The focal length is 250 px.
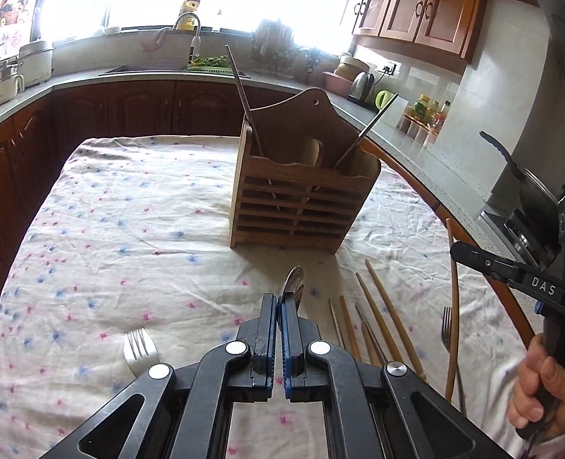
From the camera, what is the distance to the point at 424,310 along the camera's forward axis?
286mm

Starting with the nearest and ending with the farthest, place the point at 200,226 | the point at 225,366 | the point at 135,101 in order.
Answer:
the point at 225,366, the point at 200,226, the point at 135,101

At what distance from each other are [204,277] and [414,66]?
5.348ft

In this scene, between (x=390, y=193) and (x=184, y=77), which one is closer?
(x=390, y=193)

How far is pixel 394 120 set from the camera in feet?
3.422

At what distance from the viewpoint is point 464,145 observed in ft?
2.373

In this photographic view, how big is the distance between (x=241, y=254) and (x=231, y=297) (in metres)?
0.060

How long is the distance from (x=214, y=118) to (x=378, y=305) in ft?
3.850

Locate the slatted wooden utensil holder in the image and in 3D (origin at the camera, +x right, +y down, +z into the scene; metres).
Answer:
(304, 210), at (0.024, -0.021, 0.272)

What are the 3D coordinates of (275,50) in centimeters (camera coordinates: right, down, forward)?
(-3.2, -111.0, 124.4)

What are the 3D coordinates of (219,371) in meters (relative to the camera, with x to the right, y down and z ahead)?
(-0.019, 0.043, 0.066)

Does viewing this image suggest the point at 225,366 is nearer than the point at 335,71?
Yes

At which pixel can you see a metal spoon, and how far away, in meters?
(293, 283), 0.133 meters

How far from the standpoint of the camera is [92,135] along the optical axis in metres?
0.945

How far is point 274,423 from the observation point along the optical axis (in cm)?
15.2

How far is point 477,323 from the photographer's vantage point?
0.287 m

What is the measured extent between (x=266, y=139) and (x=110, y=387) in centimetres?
28.4

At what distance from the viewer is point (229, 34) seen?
1231 mm

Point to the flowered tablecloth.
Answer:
(126,234)

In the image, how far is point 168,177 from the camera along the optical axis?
357 mm
